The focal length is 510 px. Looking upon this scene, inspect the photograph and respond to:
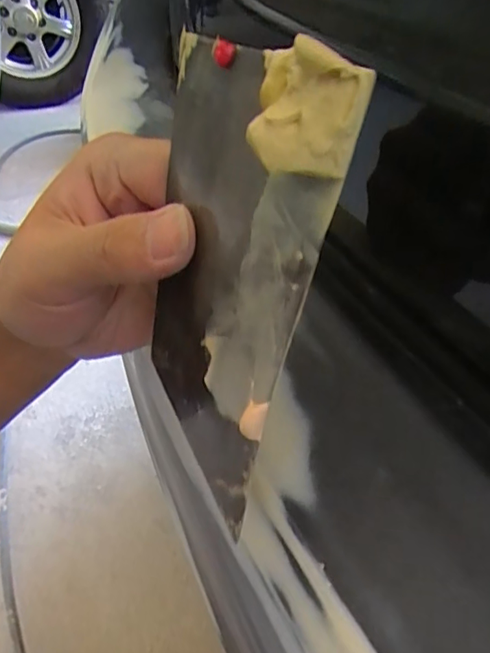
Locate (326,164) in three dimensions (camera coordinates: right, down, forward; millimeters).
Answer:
(16, -33, 102)

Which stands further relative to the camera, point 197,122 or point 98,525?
point 98,525

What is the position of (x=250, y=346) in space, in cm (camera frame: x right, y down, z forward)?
(0.1, 0.5, 13.4)

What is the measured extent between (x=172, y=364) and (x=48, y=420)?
87.3 centimetres

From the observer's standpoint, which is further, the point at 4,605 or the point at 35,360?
the point at 4,605

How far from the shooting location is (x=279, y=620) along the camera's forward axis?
0.164 meters

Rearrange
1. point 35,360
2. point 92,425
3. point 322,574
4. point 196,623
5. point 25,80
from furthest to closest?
point 25,80
point 92,425
point 196,623
point 35,360
point 322,574

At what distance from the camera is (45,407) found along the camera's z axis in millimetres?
986

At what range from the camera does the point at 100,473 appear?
0.877 m

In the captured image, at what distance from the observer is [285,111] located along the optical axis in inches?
4.16

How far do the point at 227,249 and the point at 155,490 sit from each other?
0.768 meters

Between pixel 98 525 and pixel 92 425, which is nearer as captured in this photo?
pixel 98 525

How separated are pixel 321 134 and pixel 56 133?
1.988 m

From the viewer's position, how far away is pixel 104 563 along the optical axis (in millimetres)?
766

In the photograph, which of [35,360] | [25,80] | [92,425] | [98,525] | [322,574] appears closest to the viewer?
[322,574]

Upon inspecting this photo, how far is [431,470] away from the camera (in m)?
0.169

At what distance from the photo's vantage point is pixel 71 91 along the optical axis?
1.960m

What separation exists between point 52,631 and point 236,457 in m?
0.721

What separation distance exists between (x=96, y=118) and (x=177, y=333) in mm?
340

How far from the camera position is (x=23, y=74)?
207.0 centimetres

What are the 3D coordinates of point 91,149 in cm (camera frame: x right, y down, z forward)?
(-5.4, -6.2, 17.9)

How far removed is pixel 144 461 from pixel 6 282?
2.469ft

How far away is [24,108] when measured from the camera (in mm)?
1966
